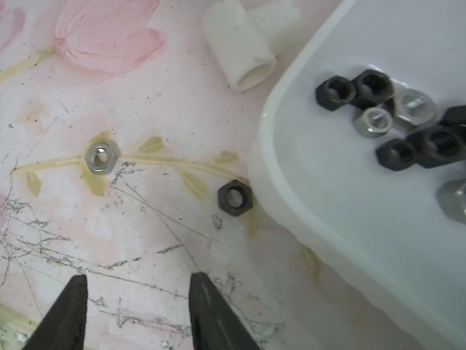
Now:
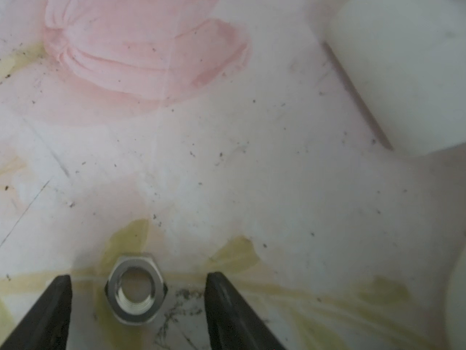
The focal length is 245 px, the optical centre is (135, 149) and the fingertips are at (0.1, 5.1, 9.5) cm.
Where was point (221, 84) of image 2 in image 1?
[150, 62]
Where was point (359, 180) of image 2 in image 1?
[219, 106]
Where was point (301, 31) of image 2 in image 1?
[194, 32]
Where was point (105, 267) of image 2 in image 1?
[86, 154]
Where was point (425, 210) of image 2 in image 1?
[250, 118]
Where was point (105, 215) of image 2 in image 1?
[87, 130]
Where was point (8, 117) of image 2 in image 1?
[36, 85]
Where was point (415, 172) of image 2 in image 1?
[248, 100]
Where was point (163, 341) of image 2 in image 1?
[115, 185]
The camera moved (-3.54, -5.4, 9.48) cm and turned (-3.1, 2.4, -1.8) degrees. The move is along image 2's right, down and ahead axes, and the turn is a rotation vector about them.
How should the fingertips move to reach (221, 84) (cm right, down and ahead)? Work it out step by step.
Same point in image 1: (150, 62)
Lens distortion: small
Corrected for the turn = (150, 62) rotated by (3.1, -2.4, 1.8) degrees = (143, 47)
Parallax in x = 143 - 221 = -78 px
Pixels from centre = 143 - 135 = 8 px
Depth = (focal length * move right - pixels from centre * move ahead) / parallax = (245 * (-3.54) - 8 * 9.48) / (-78) = (-867.3 - 75.84) / (-78) = -943.14 / (-78) = 12.1 cm
Right of the camera ~ 4.2 cm
Down from the camera ~ -3.0 cm
Offset = (right, down, depth) - fingertips = (4.2, -3.0, 12.1) - (0.1, 5.1, 9.5) = (4.1, -8.1, 2.6) cm
If I closed now, would that point be between the fingertips? no
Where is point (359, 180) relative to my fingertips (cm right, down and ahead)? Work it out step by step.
Same point in image 1: (219, 106)
Lens distortion: small
Corrected for the turn = (219, 106) rotated by (3.1, -2.4, 1.8) degrees = (210, 95)
Parallax in x = 210 - 359 = -149 px
Pixels from centre = 210 - 135 = 75 px
Depth = (focal length * move right - pixels from centre * move ahead) / parallax = (245 * (-3.54) - 75 * 9.48) / (-149) = (-867.3 - 711) / (-149) = -1578.3 / (-149) = 10.6 cm
Right of the camera = (x - centre x) * depth / focal length = (359 - 135) * 10.6 / 245 = 9.7 cm
Down from the camera = (y - centre y) * depth / focal length = (180 - 149) * 10.6 / 245 = 1.3 cm
Offset = (right, down, depth) - fingertips = (9.7, 1.3, 10.6) - (0.1, 5.1, 9.5) = (9.6, -3.8, 1.1) cm
If I closed now, would that point be between the fingertips? no
